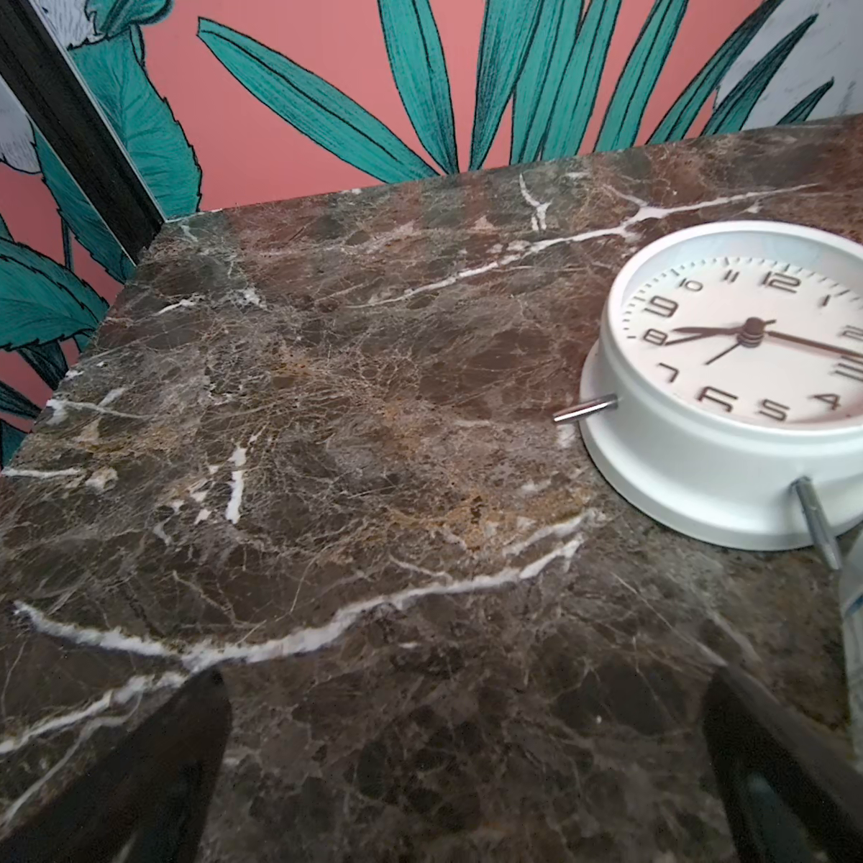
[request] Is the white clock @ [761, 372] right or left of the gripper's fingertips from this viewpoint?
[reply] right
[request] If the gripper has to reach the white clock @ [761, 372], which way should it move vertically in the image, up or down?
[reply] up
